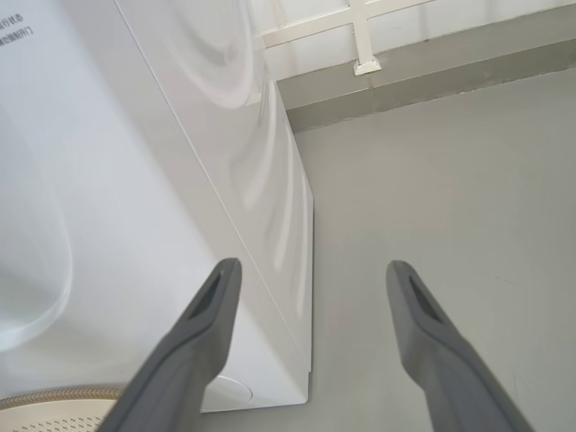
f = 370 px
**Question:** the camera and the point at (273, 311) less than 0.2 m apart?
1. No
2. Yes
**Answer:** 1

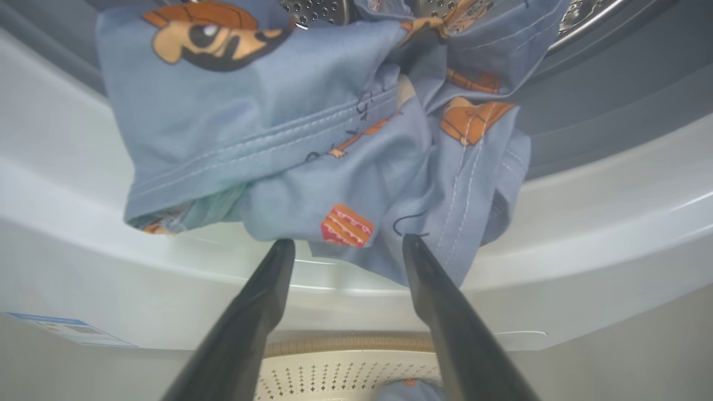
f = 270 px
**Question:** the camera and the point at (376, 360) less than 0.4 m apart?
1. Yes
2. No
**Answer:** 1

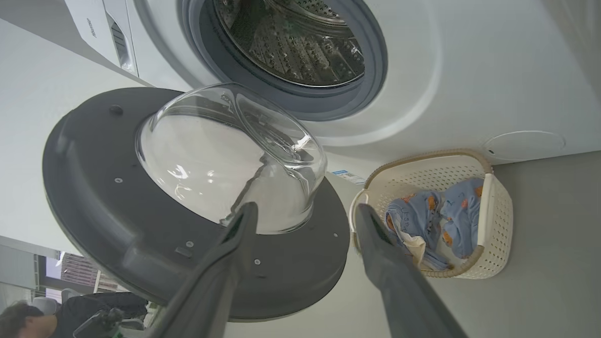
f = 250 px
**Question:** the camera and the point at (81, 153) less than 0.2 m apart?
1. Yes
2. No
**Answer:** 2

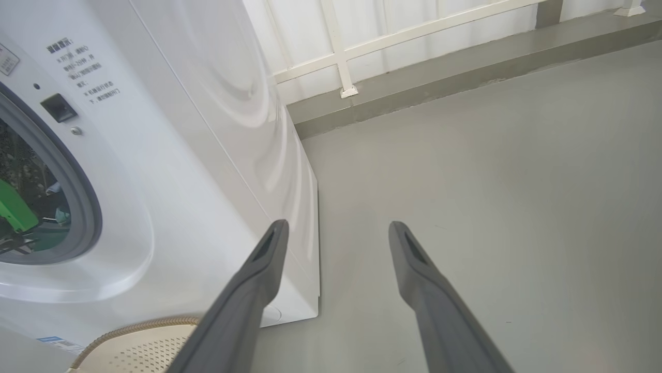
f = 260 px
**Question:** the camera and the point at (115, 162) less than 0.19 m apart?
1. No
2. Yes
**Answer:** 1

